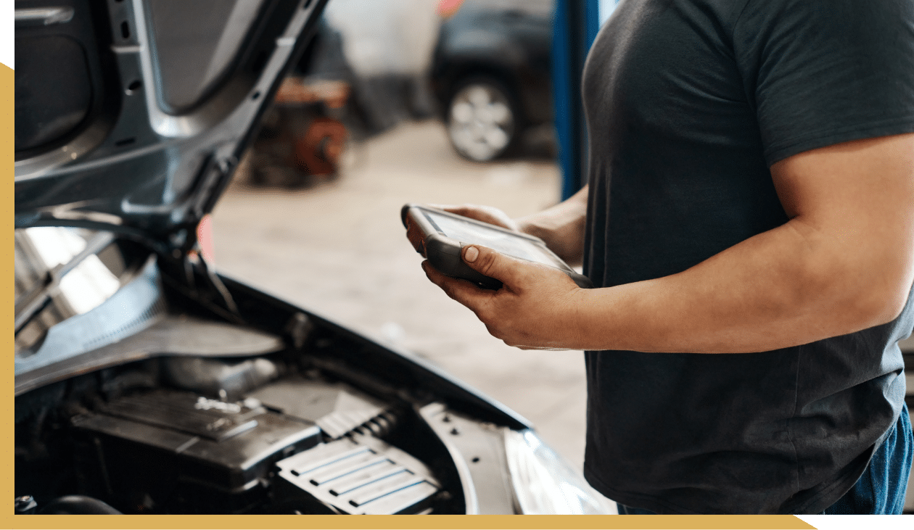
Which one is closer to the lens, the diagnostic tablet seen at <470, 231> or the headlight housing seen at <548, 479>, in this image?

The diagnostic tablet.

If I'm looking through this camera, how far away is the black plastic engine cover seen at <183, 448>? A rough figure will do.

1.4 m.

